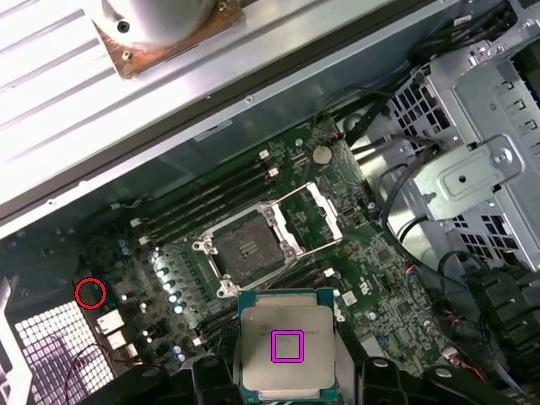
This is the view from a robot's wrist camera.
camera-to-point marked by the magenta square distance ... 153 millimetres
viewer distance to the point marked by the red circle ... 336 millimetres
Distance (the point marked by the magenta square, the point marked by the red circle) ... 263 millimetres
